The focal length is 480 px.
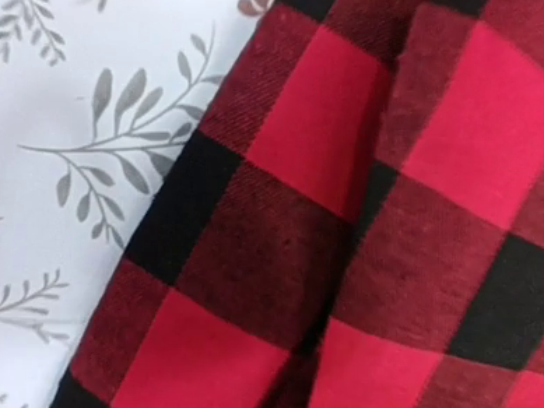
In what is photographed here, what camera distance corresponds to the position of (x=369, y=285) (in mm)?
111

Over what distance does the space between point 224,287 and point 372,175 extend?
1.82 inches

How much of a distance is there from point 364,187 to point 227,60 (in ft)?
0.162

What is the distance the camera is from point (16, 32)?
0.115 m

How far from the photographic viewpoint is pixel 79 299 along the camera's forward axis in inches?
5.02

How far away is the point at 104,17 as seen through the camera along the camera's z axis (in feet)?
0.386

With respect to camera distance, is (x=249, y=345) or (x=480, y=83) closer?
(x=480, y=83)

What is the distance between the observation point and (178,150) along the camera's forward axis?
0.125 m

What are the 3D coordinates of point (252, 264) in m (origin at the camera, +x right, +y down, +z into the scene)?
(-0.005, 0.015, 0.118)

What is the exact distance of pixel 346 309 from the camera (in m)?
0.113

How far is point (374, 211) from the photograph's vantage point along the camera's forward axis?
108 millimetres

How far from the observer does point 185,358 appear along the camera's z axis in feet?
0.394

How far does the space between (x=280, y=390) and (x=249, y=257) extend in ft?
0.134

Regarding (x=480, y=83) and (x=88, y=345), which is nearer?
(x=480, y=83)

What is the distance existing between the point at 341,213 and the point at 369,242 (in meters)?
0.013

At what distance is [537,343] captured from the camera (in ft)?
0.425

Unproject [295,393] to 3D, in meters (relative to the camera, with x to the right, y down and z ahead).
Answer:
(0.006, 0.053, 0.127)

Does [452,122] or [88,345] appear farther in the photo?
[88,345]

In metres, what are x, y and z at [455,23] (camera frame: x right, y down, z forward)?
(0.041, -0.041, 0.097)

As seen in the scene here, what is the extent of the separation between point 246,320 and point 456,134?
0.069m

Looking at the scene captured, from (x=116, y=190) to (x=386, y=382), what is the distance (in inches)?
3.50
